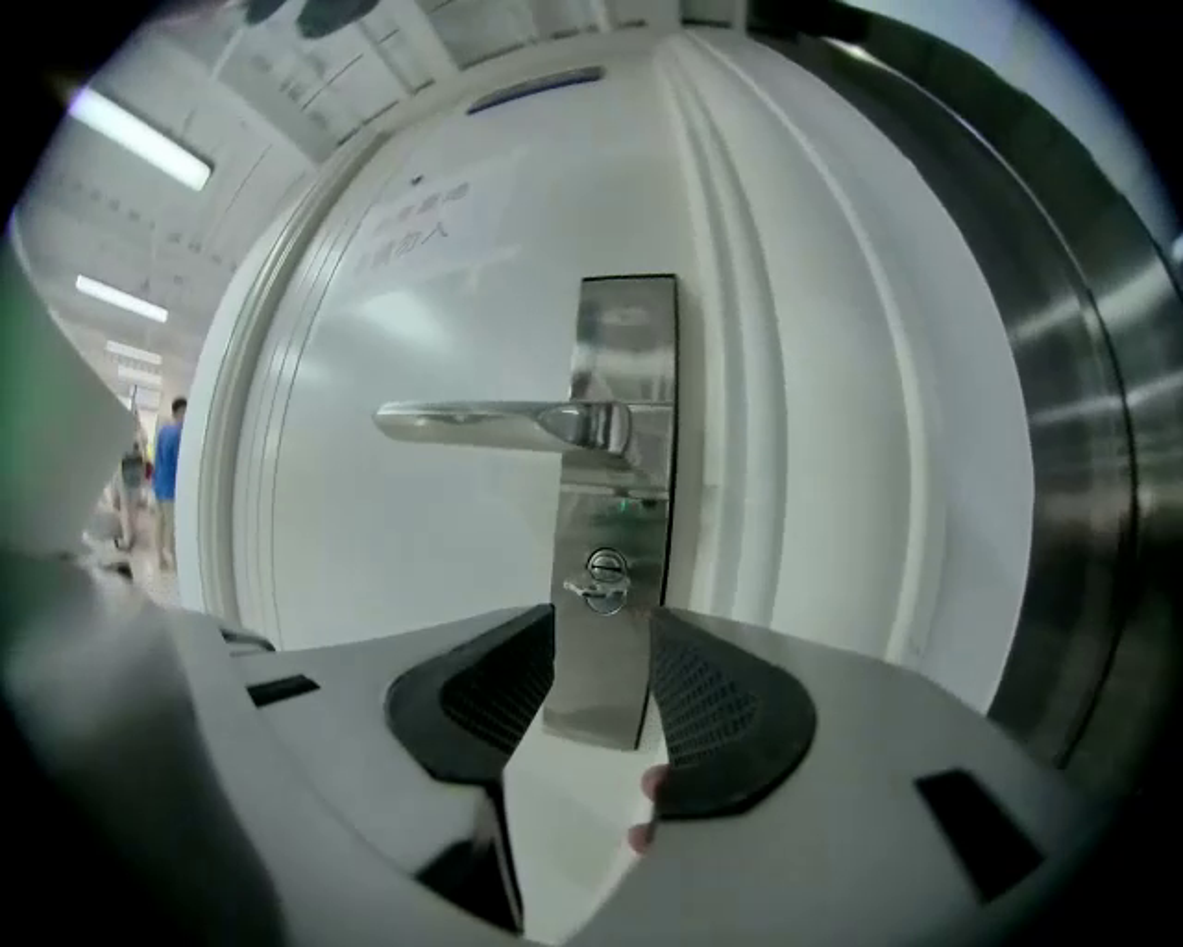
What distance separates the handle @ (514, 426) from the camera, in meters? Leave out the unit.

0.110

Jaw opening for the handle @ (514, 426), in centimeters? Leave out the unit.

2.0

